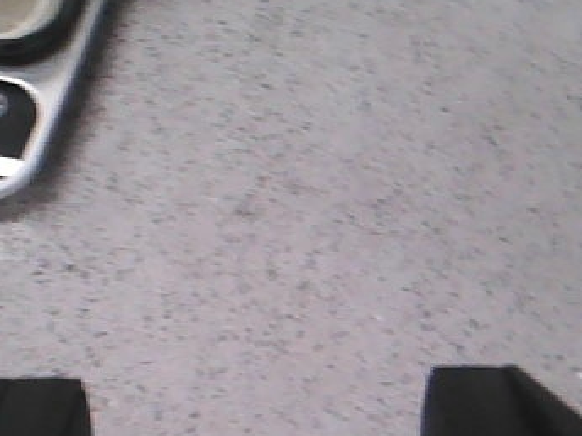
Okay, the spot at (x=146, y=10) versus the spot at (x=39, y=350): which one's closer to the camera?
The spot at (x=39, y=350)
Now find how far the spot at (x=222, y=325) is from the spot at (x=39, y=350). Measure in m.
0.059 m
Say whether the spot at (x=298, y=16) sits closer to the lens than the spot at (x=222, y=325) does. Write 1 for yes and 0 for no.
0
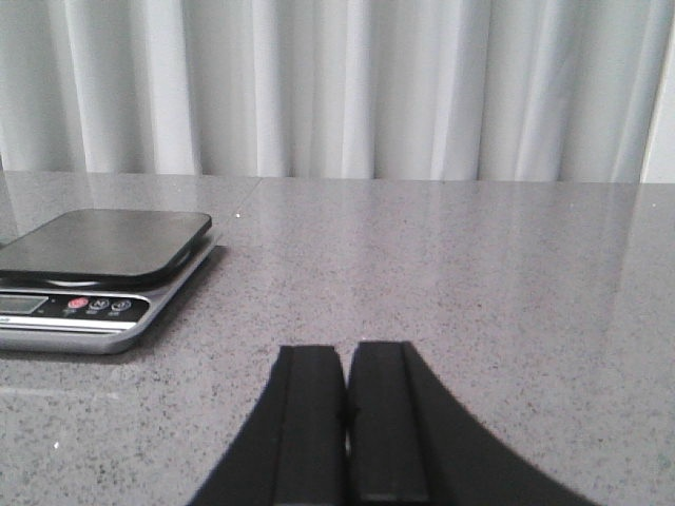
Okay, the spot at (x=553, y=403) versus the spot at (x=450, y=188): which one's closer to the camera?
The spot at (x=553, y=403)
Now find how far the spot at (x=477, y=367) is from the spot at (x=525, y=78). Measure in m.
0.552 m
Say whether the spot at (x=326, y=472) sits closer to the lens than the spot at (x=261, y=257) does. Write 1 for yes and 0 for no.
1
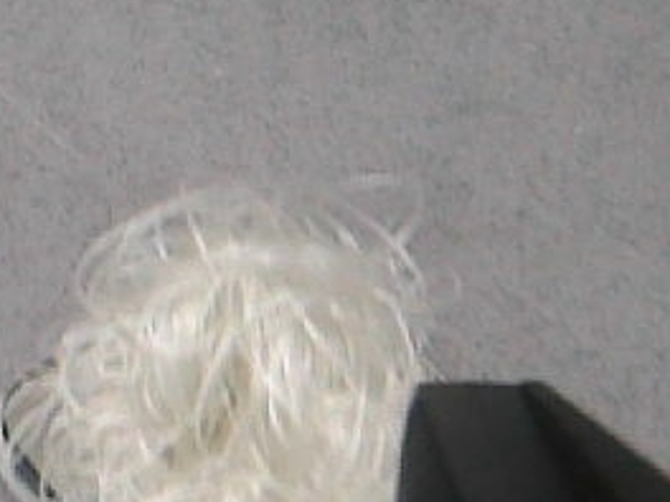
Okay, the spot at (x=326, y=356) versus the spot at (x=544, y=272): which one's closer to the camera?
The spot at (x=326, y=356)
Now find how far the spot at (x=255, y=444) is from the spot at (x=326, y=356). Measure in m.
0.037 m
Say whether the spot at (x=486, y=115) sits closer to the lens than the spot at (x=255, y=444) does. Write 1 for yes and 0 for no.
0
